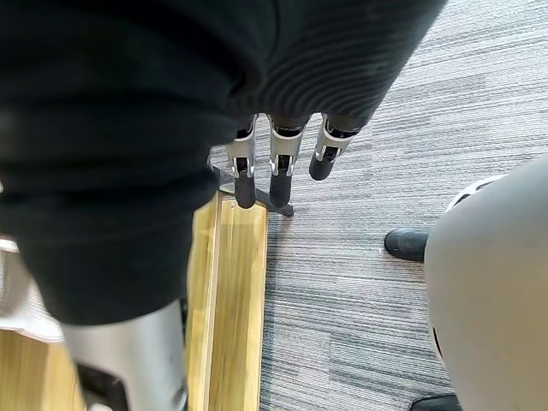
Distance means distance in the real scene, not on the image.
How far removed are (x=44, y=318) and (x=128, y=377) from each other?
0.260 meters

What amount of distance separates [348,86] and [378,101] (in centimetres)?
2.2

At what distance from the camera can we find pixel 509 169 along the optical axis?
44.6cm

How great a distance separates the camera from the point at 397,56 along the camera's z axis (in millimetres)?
67

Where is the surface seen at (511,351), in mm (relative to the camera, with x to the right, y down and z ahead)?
(124, 69, 128)

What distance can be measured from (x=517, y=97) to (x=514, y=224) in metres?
0.500

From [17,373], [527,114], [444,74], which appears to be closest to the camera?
[17,373]

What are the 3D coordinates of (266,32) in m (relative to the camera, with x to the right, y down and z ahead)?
(0.000, -0.037, 0.052)

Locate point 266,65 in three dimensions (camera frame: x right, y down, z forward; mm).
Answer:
(0, -36, 62)

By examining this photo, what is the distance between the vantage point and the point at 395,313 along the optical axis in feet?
1.663

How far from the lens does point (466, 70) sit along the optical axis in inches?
19.44

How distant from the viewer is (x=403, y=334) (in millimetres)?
496

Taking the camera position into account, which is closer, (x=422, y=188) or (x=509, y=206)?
(x=509, y=206)

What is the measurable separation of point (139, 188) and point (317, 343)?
1.989ft

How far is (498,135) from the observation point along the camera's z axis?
0.459m

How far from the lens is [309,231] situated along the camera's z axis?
603mm

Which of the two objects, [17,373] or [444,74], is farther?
[444,74]

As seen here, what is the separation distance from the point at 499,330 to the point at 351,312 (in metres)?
0.437

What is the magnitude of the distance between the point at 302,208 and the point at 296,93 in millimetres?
547

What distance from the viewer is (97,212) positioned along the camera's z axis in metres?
0.046

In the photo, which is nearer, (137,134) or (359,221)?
(137,134)

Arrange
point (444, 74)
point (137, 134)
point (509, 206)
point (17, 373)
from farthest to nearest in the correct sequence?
point (444, 74), point (17, 373), point (509, 206), point (137, 134)

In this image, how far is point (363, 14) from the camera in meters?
0.052
